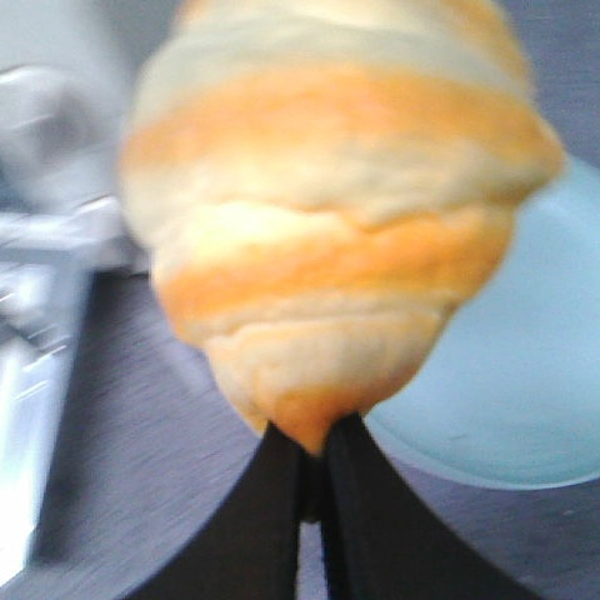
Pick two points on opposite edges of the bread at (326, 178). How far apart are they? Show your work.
Actual size ≈ 7.6 cm
Opposite edges: (160, 47), (474, 295)
Apparent size = √((474 - 160)² + (295 - 47)²) = 400 px
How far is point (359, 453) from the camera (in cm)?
9.4
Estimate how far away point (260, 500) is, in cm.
8.1
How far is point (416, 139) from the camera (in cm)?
10.1
